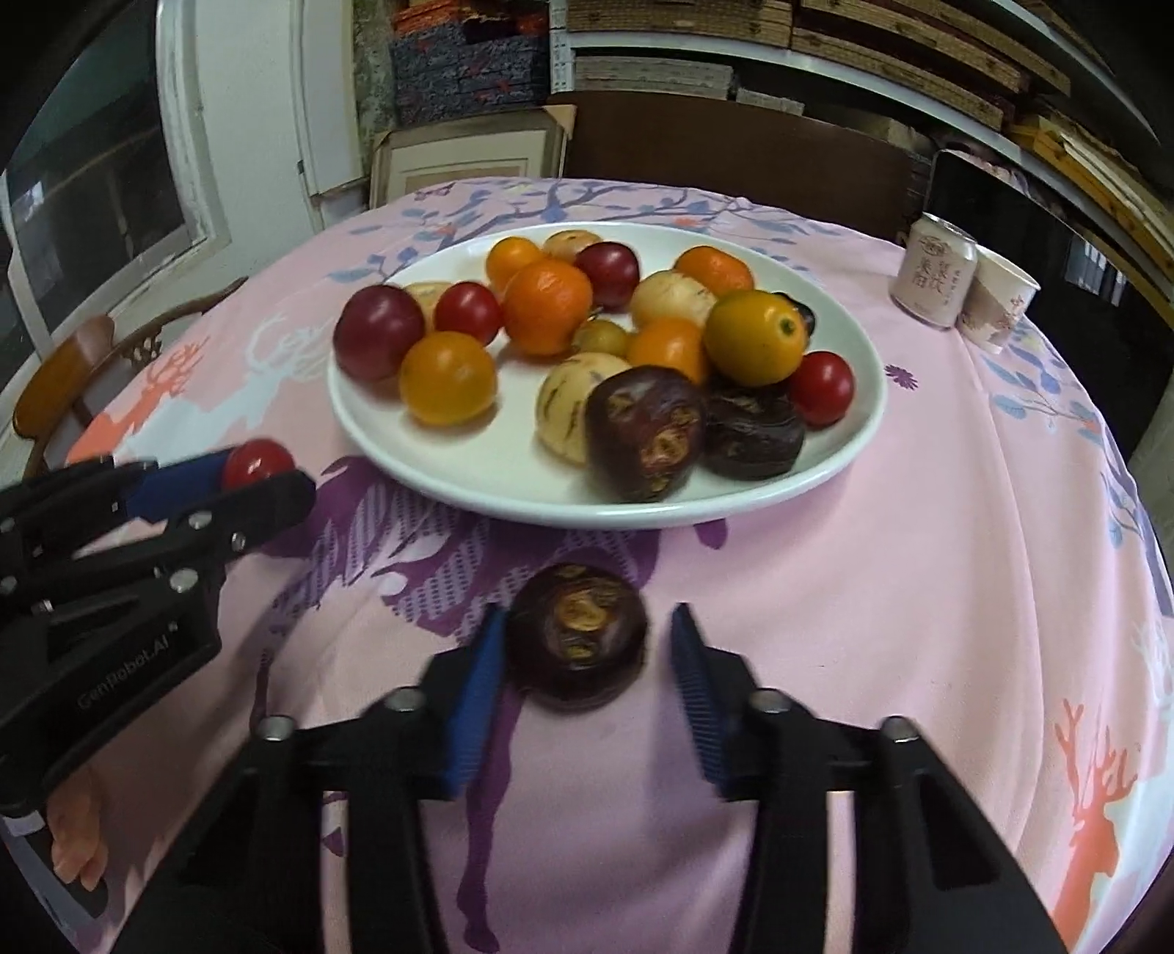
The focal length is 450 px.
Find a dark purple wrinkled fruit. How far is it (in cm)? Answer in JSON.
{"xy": [578, 637], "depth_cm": 10.9}
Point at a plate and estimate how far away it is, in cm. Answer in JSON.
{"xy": [844, 448], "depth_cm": 12.7}
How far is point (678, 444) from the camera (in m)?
0.132
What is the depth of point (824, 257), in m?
0.338
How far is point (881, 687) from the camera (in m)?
0.116
